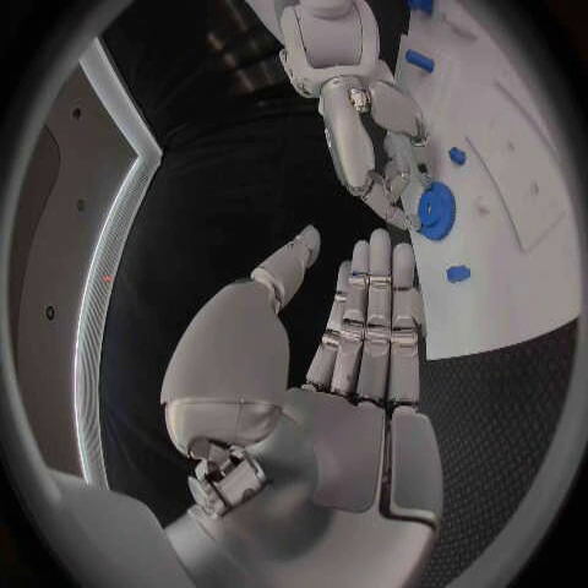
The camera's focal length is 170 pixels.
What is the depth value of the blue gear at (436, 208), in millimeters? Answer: 166 mm
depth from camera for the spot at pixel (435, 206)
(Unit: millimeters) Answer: 168 mm
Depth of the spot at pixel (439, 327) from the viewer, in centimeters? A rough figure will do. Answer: 18 cm
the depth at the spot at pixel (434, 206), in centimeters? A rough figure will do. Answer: 17 cm
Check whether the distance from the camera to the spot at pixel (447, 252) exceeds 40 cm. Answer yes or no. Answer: no
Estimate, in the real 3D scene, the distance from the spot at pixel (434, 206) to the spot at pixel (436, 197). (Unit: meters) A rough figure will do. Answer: 0.01 m
